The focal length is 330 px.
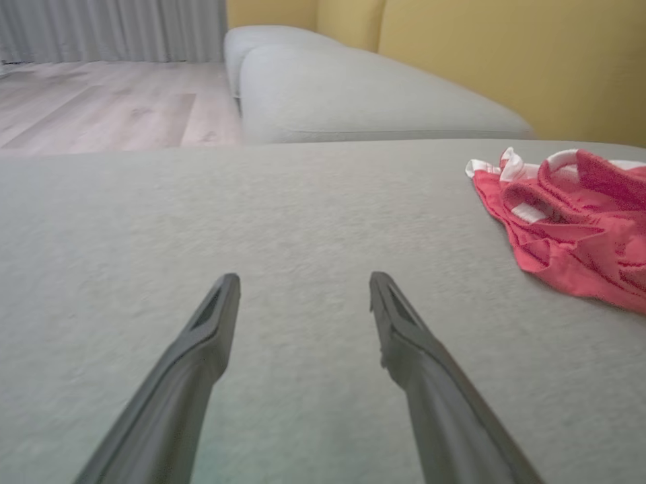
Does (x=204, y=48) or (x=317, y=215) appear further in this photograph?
(x=204, y=48)

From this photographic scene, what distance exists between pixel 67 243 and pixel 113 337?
0.089m

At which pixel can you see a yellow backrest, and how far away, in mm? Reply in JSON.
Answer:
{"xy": [544, 60], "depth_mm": 703}

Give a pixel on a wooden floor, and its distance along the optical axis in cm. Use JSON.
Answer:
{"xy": [75, 107], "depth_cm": 170.3}

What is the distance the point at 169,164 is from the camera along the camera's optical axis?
29.8 centimetres

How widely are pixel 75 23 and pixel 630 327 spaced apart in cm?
394.6

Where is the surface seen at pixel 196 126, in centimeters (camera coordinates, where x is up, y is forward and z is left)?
(55.3, 154.8, 60.0)

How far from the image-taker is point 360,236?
214 millimetres

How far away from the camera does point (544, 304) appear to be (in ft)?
0.591

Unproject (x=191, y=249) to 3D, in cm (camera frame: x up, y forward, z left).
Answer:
(-0.5, 19.2, 7.9)

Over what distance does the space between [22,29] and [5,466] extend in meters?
4.019

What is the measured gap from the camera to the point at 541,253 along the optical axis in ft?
0.658

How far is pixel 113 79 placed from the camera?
229.8 centimetres

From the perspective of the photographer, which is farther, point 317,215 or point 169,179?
point 169,179

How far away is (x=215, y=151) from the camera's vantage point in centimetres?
33.4

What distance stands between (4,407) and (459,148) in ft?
1.361

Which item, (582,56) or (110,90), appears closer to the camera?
(582,56)

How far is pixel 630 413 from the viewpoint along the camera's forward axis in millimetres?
139

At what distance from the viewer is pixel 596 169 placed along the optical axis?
226mm
